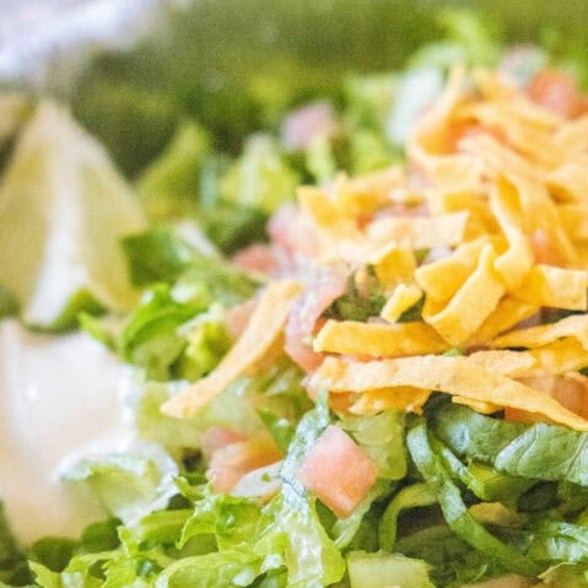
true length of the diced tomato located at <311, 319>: 2.0 centimetres.
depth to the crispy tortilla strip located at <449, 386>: 35.7 centimetres.
